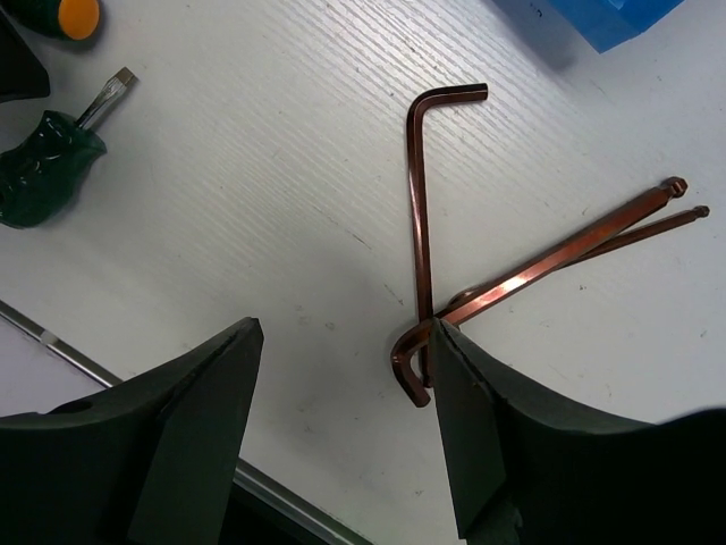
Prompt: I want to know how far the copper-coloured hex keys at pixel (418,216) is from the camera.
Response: roughly 0.229 m

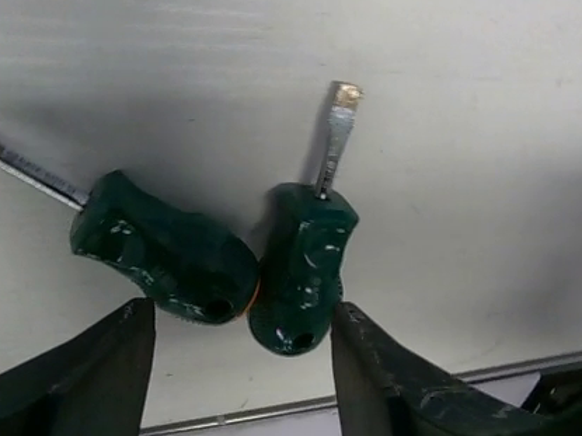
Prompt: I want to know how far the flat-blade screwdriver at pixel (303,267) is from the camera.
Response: roughly 0.182 m

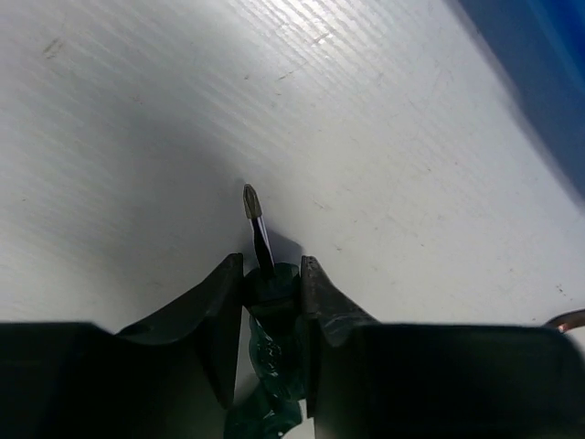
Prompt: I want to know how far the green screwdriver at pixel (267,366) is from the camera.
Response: roughly 0.147 m

